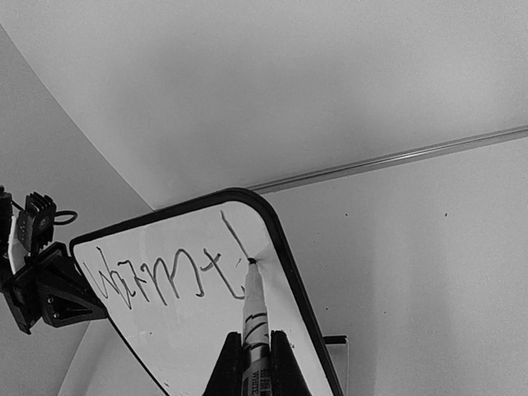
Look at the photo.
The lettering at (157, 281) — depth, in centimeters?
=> 18.2 centimeters
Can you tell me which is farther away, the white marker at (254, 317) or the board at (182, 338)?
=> the board
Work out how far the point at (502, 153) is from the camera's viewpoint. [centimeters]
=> 36.3 centimeters
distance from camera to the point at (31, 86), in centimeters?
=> 58.8 centimeters
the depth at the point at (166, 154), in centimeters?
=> 70.6 centimeters
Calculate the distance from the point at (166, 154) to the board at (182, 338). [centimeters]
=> 58.2 centimeters
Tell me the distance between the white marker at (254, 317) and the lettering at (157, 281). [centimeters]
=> 10.5 centimeters
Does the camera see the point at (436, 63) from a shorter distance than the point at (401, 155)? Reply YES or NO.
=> YES
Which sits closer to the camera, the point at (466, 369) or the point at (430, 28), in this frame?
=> the point at (466, 369)
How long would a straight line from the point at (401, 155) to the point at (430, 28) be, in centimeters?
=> 25.0 centimeters
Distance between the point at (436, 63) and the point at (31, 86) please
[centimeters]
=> 97.4 centimeters
